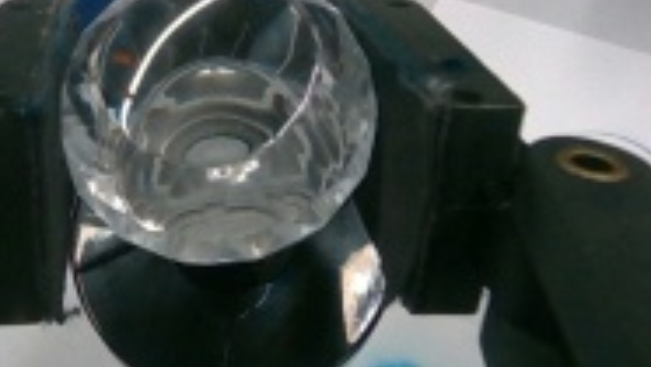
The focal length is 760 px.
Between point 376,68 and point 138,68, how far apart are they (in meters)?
0.03

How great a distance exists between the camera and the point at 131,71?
9.5 cm

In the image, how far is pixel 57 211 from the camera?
8.5cm

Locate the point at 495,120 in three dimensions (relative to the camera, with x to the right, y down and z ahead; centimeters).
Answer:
(1.7, -0.7, 8.6)

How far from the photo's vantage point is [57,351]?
0.719 ft

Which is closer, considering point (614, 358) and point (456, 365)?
point (614, 358)

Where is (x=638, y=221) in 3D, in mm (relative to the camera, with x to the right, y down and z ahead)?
(28, 3, 77)

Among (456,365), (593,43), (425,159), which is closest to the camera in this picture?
(425,159)

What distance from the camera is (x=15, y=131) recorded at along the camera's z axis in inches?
2.96

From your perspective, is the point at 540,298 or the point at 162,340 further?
the point at 162,340

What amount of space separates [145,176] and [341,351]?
3.7 centimetres

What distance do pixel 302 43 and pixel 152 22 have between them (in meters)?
0.02

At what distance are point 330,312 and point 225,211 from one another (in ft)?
0.08

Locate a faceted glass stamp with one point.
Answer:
(218, 113)

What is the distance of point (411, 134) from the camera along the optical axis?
0.296 ft

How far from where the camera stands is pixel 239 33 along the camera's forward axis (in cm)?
10.0

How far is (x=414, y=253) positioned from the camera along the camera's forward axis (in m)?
0.09

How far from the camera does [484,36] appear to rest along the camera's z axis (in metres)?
0.27
